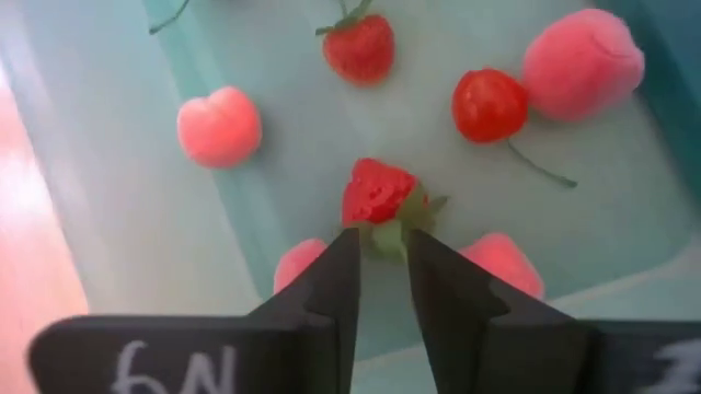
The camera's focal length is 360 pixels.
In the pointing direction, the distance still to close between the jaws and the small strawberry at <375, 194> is 1.5 cm.
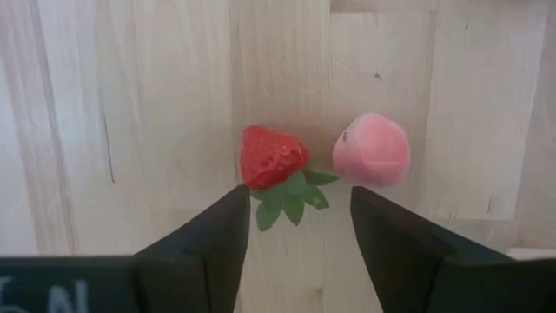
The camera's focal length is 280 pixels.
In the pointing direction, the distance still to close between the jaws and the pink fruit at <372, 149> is 0.8 cm.
